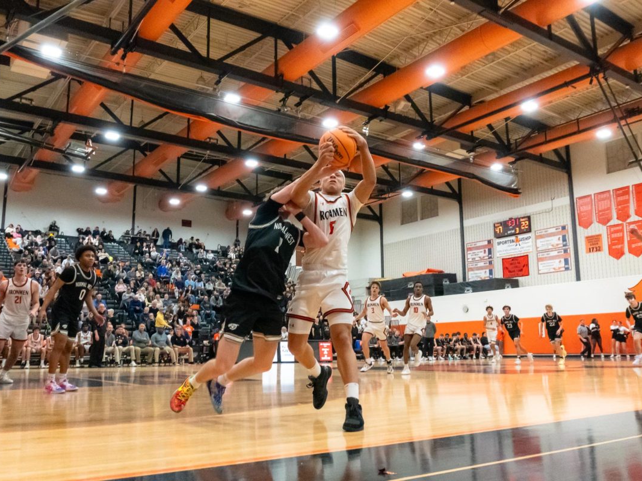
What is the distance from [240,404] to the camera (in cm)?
545

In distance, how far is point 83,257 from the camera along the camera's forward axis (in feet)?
23.3

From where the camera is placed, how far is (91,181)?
28.5 metres

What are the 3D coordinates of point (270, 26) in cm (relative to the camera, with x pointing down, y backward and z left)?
(-550, -1436, 130)

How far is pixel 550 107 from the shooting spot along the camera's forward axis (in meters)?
20.3

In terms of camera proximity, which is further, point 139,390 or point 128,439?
point 139,390

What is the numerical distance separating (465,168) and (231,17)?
957 centimetres

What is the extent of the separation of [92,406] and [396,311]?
24.6 ft

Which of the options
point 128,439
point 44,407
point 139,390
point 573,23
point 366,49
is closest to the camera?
point 128,439

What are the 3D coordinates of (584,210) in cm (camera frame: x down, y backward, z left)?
(-125, -2328, -1103)

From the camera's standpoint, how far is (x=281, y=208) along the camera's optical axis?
398 centimetres

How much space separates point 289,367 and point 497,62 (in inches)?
431

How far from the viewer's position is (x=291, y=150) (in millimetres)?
21383

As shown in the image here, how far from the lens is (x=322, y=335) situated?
21.8 metres

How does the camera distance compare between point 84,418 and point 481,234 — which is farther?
point 481,234

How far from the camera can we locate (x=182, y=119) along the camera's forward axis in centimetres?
2065

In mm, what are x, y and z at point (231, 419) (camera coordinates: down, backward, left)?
(1396, -4357, 695)

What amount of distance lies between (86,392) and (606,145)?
73.1ft

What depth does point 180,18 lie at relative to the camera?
14.2 m

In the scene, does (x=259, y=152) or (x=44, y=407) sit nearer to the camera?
(x=44, y=407)

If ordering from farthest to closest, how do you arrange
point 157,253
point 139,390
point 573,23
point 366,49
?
point 157,253, point 366,49, point 573,23, point 139,390

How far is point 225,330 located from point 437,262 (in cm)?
2599

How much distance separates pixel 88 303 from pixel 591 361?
1491 centimetres
